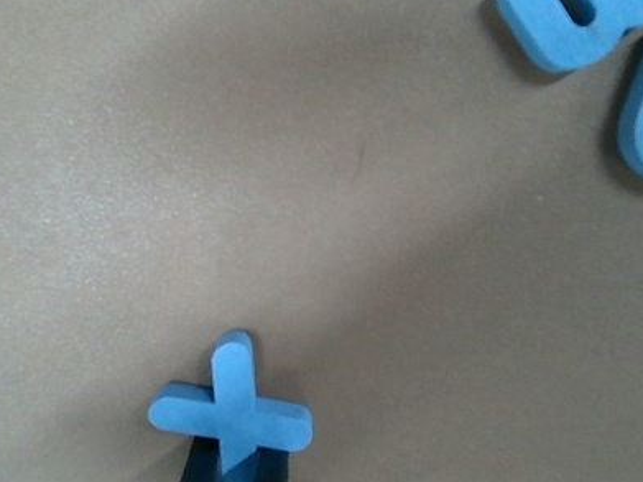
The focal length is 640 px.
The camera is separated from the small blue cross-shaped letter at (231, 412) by 6 in.
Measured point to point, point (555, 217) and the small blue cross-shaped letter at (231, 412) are 3 in apart.
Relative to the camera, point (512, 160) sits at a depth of 6 in.
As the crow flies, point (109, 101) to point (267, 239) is 2 in.
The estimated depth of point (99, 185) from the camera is 6 in.
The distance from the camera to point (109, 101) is 6 in.
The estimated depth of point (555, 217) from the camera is 6 in.
